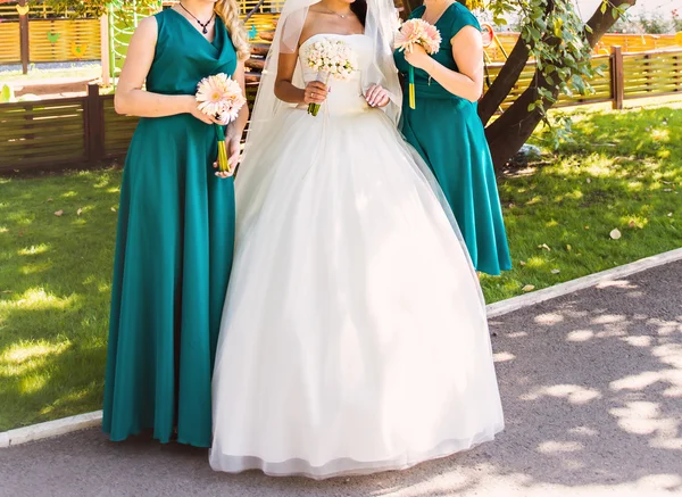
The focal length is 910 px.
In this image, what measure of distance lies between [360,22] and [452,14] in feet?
1.60

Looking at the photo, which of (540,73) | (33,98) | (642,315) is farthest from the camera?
(33,98)

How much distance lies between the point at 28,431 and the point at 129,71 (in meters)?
1.94

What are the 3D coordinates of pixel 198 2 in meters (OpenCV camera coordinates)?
(-0.67, -1.15, 4.24)

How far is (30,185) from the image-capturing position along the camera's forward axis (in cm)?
1147

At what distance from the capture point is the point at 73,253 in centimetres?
869

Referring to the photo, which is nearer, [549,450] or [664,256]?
[549,450]

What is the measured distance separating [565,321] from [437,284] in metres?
2.60

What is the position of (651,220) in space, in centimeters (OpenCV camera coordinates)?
(316, -29, 923)

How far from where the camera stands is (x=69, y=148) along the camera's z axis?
1266 centimetres

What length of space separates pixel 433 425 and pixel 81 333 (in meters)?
3.18

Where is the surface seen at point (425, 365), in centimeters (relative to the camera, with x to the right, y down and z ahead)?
(39, 54, 416)

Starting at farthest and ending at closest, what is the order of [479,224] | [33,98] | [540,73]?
[33,98]
[540,73]
[479,224]

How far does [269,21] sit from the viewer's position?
64.6 ft

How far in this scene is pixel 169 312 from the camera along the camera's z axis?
13.9 feet

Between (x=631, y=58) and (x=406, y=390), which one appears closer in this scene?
(x=406, y=390)

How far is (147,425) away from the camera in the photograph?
4.48 m

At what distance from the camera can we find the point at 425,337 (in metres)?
4.18

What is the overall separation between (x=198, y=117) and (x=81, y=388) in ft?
6.90

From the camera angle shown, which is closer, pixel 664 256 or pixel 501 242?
pixel 501 242

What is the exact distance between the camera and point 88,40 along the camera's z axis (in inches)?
977

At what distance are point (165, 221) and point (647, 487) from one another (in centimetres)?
252

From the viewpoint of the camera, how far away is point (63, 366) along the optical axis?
5.76m
